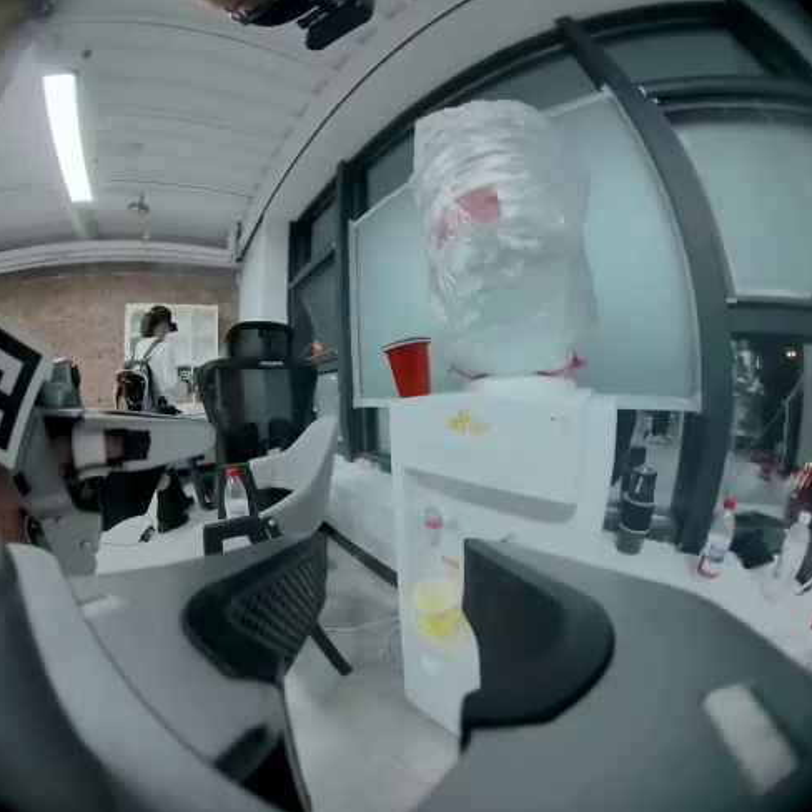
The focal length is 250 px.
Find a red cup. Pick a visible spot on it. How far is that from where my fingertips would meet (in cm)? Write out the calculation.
Where the fingertips would meet: at (379, 534), depth ≈ 10.7 cm
Red cup: at (408, 356), depth ≈ 34.4 cm
Ahead = object depth - fingertip depth = 34.4 - 10.7 = 23.7 cm
Right of the fingertips ≈ 2.5 cm
Down from the fingertips ≈ -13.7 cm
Total distance = √(ahead² + right² + down²) = √(23.7² + 2.5² + (-13.7)²) = 27.5 cm
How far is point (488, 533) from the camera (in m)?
0.320
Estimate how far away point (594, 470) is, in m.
0.198
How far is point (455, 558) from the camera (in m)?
0.364
